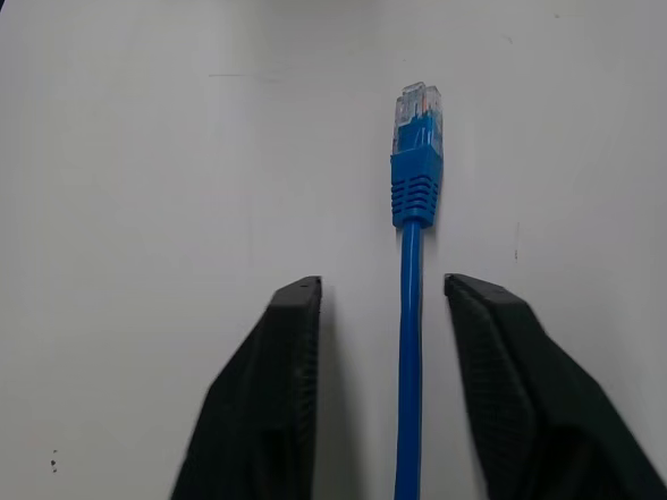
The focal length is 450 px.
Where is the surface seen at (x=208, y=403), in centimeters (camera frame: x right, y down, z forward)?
(-1.9, 2.3, 6.7)

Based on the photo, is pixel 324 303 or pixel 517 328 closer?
pixel 517 328

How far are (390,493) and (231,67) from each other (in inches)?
5.19

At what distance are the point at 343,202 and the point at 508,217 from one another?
43mm

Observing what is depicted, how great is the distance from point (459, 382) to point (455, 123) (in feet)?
0.235

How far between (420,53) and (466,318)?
9.3cm

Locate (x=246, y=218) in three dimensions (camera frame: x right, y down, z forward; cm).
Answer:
(-2.4, -0.9, 12.5)

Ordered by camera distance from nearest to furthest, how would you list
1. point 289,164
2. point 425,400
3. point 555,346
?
point 555,346
point 425,400
point 289,164

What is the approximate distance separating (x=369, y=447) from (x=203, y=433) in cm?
4.3

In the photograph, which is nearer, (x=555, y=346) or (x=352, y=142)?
(x=555, y=346)

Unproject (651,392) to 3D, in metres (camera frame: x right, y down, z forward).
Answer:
(0.069, 0.031, 0.094)

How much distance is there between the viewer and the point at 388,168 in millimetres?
122

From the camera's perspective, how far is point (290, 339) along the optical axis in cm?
7.2

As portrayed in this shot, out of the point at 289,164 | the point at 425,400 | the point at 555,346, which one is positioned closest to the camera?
the point at 555,346

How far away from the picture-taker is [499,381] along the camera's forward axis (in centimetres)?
6.9

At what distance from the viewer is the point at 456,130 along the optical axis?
12.5 cm

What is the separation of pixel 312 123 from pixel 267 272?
0.157 ft

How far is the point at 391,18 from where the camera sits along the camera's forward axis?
5.80 inches

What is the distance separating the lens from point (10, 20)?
0.154 m

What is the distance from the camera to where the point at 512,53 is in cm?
13.5

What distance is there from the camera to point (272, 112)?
0.454ft

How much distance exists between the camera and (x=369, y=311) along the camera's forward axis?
106 mm

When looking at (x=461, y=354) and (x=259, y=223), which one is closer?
(x=461, y=354)
